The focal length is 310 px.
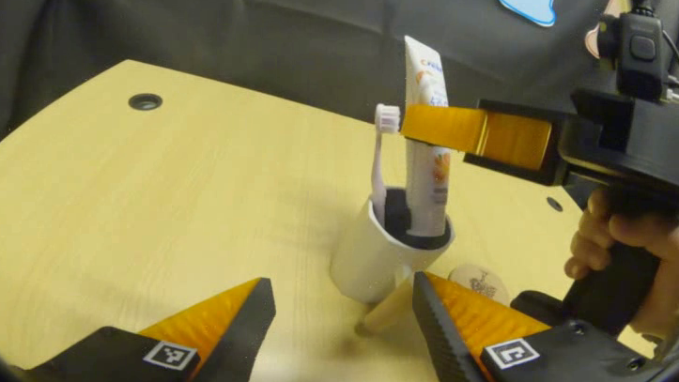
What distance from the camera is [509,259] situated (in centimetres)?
37.8

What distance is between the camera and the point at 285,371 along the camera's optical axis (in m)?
0.195

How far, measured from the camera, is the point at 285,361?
0.662 ft

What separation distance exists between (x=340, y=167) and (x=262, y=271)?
22.3 centimetres

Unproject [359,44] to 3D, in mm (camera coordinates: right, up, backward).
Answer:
(41, 337, -544)

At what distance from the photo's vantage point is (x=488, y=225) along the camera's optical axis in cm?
43.2

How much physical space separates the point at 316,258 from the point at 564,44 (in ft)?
2.523

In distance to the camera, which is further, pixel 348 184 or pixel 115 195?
pixel 348 184

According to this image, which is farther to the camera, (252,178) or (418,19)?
(418,19)

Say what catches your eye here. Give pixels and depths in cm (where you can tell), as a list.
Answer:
- bench (112, 213): 23.7 cm
- toothbrush (378, 187)
- toothpaste (425, 191): 20.6 cm
- cup (384, 255): 22.8 cm

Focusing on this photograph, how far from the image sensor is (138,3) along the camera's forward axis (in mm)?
439

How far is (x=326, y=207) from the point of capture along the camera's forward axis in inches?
14.25

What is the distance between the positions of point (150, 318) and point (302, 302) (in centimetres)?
13.4

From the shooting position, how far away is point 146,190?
0.281 metres

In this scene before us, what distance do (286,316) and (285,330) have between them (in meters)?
0.015

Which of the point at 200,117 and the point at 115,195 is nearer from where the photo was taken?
the point at 115,195

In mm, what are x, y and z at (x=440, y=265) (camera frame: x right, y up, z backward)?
(122, -106, -343)

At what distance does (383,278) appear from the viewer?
243 millimetres
